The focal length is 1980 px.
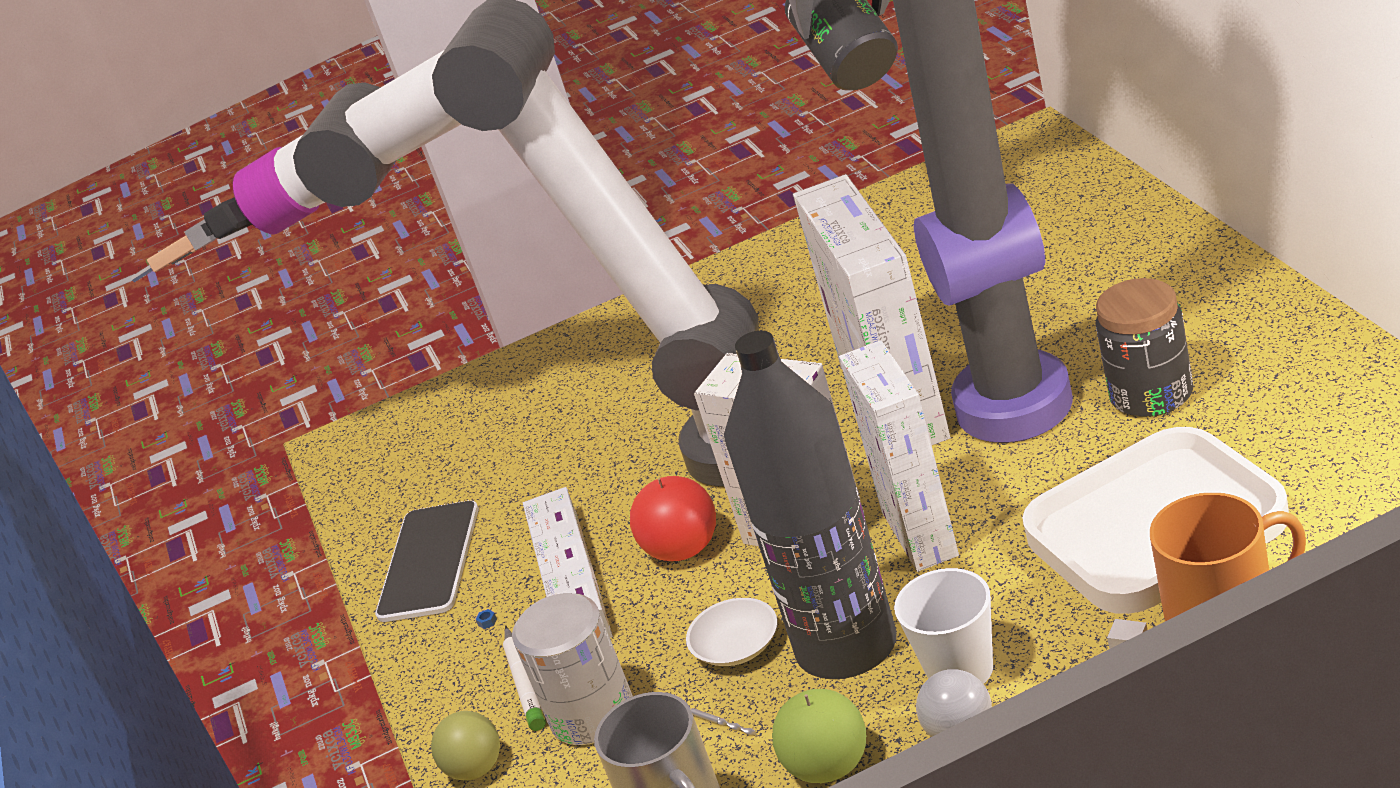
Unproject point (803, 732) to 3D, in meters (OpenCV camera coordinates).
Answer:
(0.078, 0.256, 1.501)

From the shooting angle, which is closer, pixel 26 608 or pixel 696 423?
pixel 26 608

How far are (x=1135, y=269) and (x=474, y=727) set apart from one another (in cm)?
82.8

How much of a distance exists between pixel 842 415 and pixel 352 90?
0.559m

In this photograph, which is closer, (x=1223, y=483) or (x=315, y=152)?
(x=1223, y=483)

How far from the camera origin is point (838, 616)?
158.8 cm

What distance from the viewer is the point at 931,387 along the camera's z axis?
1.814 metres

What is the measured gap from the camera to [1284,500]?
1.627 m

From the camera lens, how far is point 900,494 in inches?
65.42

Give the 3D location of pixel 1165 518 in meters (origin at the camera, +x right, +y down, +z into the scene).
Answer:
(0.362, 0.097, 1.540)

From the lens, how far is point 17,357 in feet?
12.887

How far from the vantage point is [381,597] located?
6.136 ft

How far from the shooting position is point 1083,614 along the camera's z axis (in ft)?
5.291

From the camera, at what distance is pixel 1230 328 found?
6.143ft

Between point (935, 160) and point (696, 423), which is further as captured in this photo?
point (696, 423)

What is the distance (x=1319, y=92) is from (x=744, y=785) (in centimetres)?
78.8

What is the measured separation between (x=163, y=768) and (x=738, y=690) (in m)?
0.616

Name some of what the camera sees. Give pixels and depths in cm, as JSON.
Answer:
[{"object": "jar", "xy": [1143, 347], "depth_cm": 174.6}]
